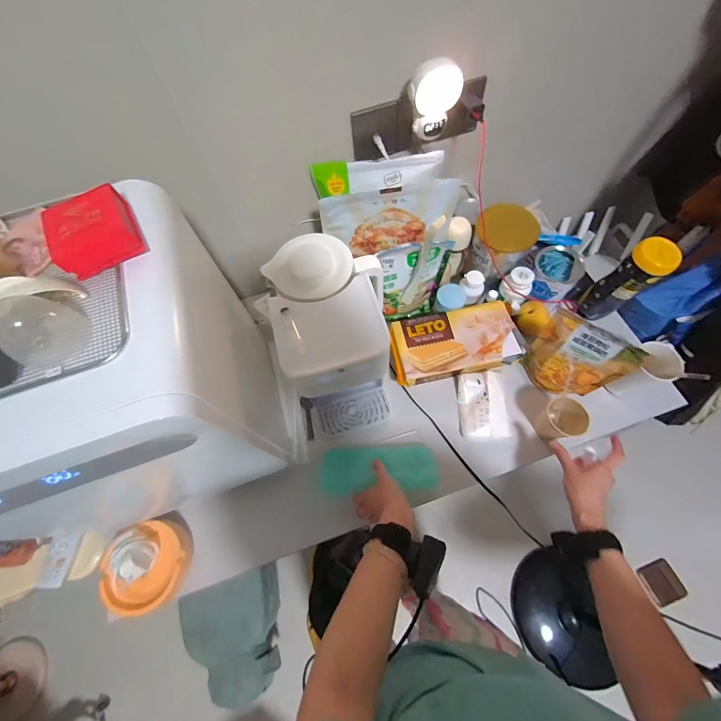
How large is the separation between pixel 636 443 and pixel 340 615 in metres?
1.223

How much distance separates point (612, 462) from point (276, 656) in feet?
3.401

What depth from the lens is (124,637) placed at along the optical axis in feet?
3.686

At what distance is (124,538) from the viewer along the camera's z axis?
21.90 inches

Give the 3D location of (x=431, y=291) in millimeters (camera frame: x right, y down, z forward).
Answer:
(159, -155, 748)

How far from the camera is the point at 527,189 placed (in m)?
1.106

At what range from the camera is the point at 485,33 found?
3.091ft

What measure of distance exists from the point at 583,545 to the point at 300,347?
52.1 cm

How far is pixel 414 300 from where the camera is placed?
735 millimetres

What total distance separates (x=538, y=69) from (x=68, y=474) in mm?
1333

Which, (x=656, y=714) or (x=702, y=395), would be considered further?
(x=702, y=395)

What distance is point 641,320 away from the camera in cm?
88.9

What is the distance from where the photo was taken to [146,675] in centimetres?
112.9

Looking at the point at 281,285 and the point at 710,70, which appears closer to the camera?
the point at 281,285

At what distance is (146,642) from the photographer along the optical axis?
46.14 inches

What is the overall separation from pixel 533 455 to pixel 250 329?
2.033 ft

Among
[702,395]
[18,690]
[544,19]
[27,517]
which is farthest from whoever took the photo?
[18,690]

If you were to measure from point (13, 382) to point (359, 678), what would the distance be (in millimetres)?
431

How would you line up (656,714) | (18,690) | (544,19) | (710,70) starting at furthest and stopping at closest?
1. (18,690)
2. (544,19)
3. (710,70)
4. (656,714)

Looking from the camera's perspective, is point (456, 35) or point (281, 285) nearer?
point (281, 285)

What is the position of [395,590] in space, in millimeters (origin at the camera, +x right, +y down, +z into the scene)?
(43, 283, 409)

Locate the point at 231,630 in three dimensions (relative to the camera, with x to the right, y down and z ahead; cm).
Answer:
(-34.4, 72.0, 88.8)

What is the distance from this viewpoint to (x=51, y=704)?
1020 mm
